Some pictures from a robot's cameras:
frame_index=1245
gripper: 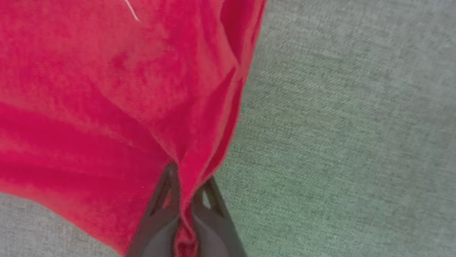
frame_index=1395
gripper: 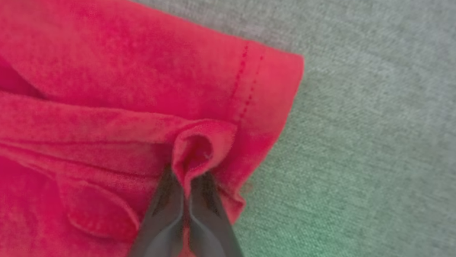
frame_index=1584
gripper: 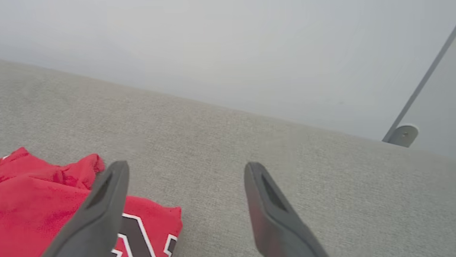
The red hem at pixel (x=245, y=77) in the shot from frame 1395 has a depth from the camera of 8 cm.
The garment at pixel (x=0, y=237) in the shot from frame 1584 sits 20 cm from the camera.
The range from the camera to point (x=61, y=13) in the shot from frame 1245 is 9 cm.
